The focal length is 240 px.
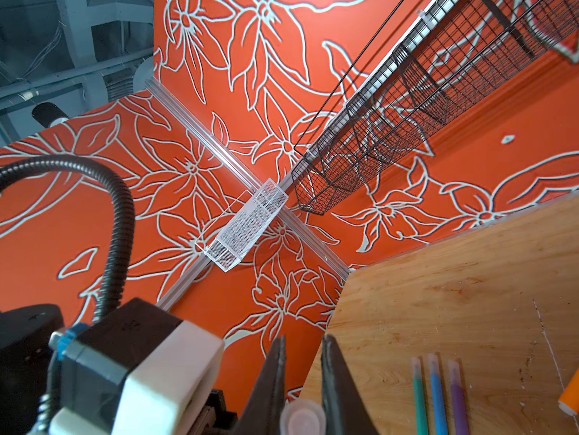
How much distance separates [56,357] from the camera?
103 millimetres

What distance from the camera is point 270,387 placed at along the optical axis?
0.070 meters

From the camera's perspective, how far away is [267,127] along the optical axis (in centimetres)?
71.1

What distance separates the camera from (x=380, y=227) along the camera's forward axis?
2.388 feet

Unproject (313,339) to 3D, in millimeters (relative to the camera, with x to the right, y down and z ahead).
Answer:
(80, 369, 798)

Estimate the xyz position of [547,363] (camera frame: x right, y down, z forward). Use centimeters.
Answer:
(32.8, 17.3, 29.3)

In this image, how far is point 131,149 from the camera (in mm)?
752

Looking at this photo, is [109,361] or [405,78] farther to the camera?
[405,78]

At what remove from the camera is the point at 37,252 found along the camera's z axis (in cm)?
57.7

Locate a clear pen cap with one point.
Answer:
(301,416)

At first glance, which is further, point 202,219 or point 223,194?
point 223,194

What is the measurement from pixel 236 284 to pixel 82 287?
0.354 metres

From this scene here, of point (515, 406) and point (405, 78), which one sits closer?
point (515, 406)

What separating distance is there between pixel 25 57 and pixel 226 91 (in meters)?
2.402

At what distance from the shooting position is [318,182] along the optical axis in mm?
735

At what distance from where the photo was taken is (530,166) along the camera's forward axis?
1.427 ft

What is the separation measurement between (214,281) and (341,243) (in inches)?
17.22

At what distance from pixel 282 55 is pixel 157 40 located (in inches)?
16.96
